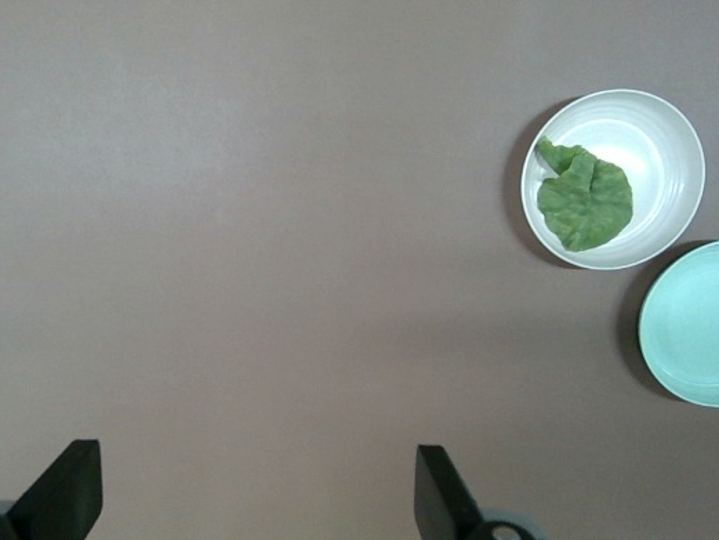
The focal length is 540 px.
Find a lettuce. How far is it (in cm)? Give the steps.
Location: (587, 198)
Edge pixels: (583, 147), (586, 251)
Span in pixels = √((586 - 583)² + (251 - 147)²) = 104 px
Physical span ≈ 11.7 cm
Distance from the camera = focal length · physical span / span in pixels = 540 · 11.7 / 104 = 60.8 cm
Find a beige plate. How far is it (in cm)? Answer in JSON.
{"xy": [663, 140], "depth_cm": 58.9}
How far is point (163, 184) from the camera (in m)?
0.637
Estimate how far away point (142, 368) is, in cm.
67.3
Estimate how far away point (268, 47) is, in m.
0.607
